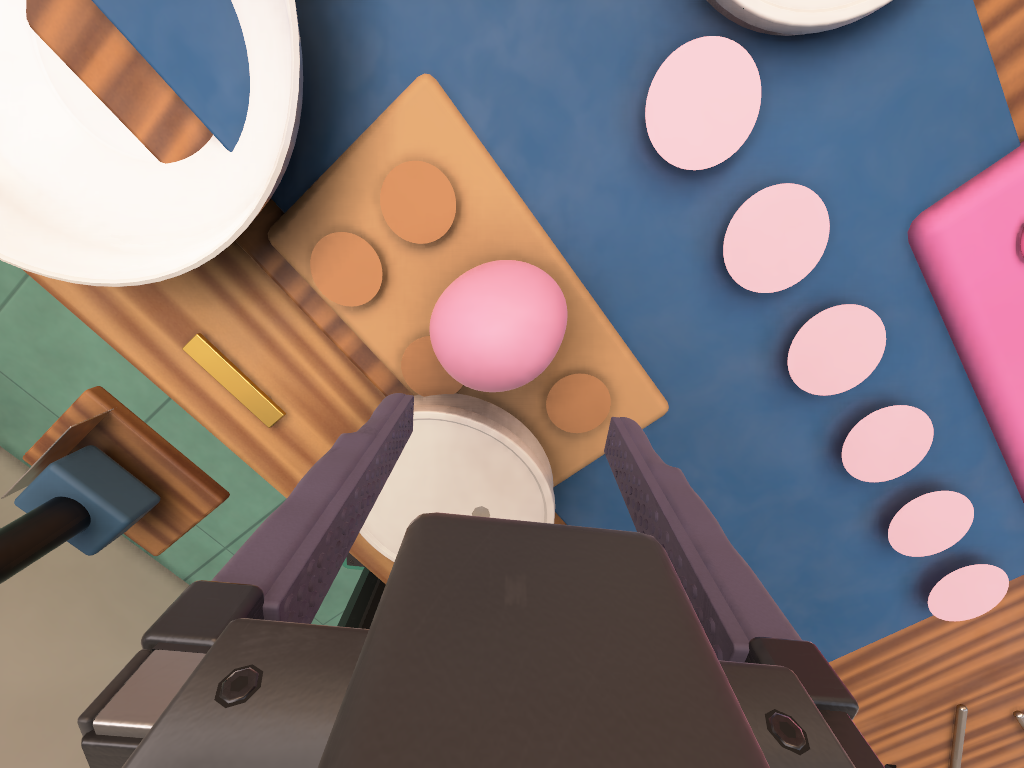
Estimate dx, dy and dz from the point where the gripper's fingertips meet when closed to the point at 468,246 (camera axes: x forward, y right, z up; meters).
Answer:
(0.078, -0.026, 0.101)

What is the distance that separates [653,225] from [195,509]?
393 mm

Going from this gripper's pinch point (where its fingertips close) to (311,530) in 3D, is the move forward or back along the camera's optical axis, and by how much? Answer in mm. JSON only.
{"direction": "back", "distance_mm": 81}

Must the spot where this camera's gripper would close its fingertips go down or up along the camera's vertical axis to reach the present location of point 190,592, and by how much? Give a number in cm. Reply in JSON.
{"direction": "down", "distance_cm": 1.8}

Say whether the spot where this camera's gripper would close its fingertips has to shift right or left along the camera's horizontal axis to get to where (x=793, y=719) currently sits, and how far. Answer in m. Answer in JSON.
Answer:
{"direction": "right", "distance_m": 0.036}

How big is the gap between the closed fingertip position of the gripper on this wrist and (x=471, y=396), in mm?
109

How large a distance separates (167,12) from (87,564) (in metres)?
1.587

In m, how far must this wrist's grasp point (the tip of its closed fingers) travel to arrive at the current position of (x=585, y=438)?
0.135

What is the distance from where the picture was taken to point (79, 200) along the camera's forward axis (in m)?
0.239

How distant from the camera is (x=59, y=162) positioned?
0.235m

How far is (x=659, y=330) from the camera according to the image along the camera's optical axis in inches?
10.51

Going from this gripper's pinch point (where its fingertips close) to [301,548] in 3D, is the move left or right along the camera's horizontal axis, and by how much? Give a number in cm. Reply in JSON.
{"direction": "left", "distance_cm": 4.3}

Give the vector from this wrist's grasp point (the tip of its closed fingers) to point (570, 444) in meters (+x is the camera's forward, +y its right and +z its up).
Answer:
(0.123, 0.043, -0.027)

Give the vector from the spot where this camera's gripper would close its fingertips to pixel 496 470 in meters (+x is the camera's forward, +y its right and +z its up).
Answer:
(0.094, -0.010, -0.040)

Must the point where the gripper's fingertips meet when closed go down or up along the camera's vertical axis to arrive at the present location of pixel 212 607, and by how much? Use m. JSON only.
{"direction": "down", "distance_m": 0.019}

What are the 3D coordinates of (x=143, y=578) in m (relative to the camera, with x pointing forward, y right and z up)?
(1.248, -1.146, -0.605)

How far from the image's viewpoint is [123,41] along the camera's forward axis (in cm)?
22.1

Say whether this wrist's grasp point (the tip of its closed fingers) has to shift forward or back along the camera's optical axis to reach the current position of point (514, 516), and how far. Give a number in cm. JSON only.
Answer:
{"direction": "forward", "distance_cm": 10.9}

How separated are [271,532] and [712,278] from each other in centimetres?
26.6

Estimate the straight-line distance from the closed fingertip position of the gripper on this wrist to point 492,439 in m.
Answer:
0.086
